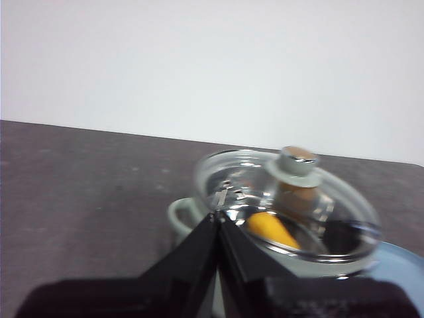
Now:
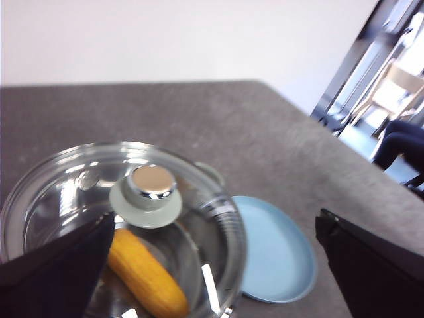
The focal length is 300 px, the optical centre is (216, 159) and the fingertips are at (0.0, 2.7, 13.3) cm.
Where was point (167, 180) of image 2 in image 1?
[313, 156]
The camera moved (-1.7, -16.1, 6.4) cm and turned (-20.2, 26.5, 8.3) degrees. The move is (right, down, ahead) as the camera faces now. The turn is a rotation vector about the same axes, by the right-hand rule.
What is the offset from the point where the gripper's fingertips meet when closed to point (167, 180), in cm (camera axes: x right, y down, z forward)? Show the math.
Match in image 1: (313, 156)
Lens distortion: small
Corrected for the turn = (313, 156) rotated by (20.2, -26.5, -8.3) degrees = (162, 41)
Shift in y = 41 - 180 = -139 px
Pixels from centre = 41 - 159 = -118 px
Depth = (focal length × move down - pixels from centre × move ahead) / shift = (300 × (-16.1) - (-118) × 6.4) / (-139) = (-4830 - (-755.2)) / (-139) = -4074.8 / (-139) = 29.3 cm
Right of the camera = (x - centre x) × depth / focal length = (167 - 216) × 29.3 / 300 = -4.8 cm
Down from the camera = (y - centre y) × depth / focal length = (180 - 159) × 29.3 / 300 = 2.1 cm
Offset = (right, down, depth) - fingertips = (-4.8, 2.1, 29.3) - (0.0, 2.7, 13.3) = (-4.8, -0.6, 16.0) cm
Would closing now pinch that exact spot? no
